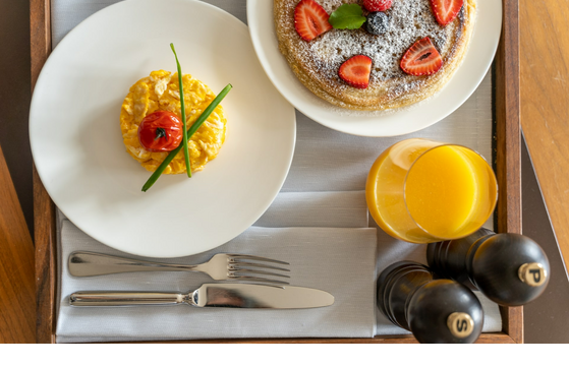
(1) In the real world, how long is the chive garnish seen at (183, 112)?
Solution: 104 mm
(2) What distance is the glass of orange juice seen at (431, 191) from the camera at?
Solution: 421 mm
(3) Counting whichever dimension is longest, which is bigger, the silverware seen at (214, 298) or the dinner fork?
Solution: the silverware
